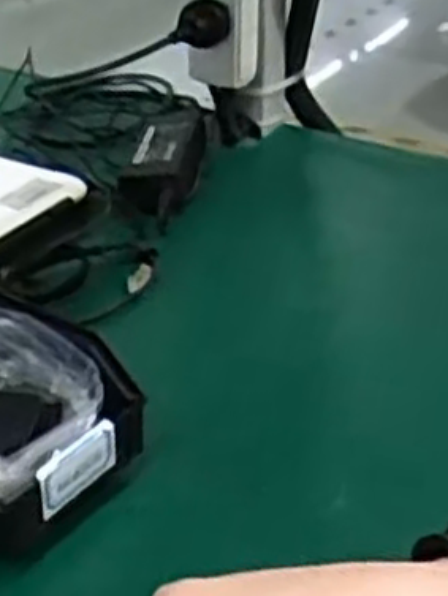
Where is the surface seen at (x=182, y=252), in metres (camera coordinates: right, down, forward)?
(-0.029, -0.033, 0.761)

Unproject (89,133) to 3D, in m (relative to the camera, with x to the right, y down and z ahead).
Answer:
(-0.115, -0.141, 0.908)

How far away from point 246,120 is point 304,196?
10.0 centimetres

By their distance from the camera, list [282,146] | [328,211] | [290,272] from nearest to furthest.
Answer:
1. [290,272]
2. [328,211]
3. [282,146]

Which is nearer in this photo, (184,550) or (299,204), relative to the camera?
(184,550)

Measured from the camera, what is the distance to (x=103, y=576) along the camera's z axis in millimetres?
518

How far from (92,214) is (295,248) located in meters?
0.152

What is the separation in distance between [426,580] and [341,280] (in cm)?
42.9

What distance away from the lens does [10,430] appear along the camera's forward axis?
54.8 centimetres

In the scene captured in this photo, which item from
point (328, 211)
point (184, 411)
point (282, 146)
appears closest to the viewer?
point (184, 411)

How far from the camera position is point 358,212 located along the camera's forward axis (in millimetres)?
826

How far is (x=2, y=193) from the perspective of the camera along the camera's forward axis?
0.793 m

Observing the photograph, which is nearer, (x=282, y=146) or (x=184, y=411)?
(x=184, y=411)

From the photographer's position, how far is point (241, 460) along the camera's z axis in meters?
0.582

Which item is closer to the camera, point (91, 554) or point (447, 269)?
point (91, 554)

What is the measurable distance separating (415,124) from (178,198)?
2.004 metres

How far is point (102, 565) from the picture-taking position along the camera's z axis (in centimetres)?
52.1

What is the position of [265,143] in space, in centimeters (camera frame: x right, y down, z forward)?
(3.5, -13.4, 93.1)

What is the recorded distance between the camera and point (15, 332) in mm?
567

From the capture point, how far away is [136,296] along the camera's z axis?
0.705 metres

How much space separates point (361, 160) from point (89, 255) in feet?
0.900

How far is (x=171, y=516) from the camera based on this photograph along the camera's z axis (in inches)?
21.42

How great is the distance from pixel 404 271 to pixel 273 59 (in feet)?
0.817
